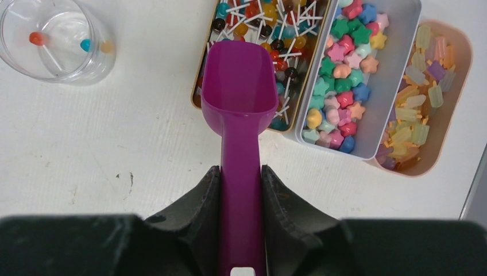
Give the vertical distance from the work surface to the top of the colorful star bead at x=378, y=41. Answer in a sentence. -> The top of the colorful star bead at x=378, y=41 is 0.019m above the work surface.
